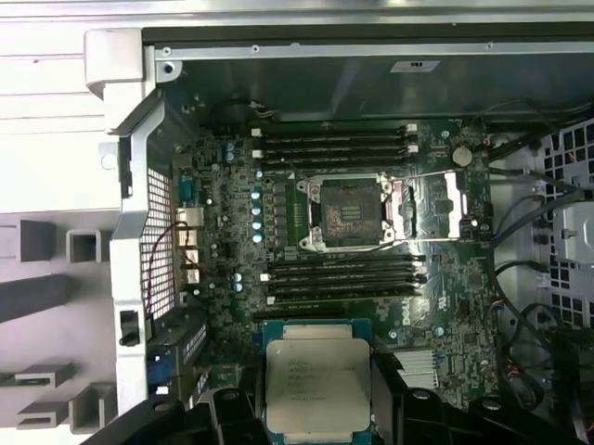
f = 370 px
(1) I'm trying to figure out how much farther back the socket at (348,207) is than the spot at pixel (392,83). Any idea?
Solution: 0.078 m
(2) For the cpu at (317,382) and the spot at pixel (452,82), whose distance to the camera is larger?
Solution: the spot at pixel (452,82)
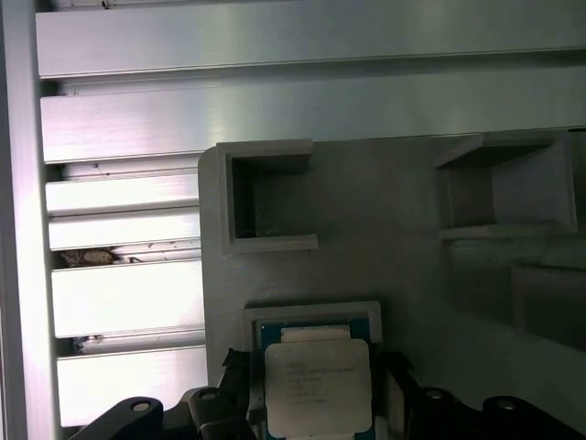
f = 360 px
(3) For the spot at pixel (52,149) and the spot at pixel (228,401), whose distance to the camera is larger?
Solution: the spot at pixel (52,149)
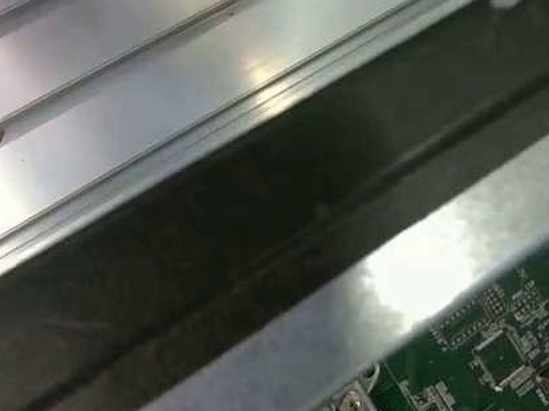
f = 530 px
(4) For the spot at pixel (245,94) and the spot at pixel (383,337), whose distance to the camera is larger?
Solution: the spot at pixel (245,94)
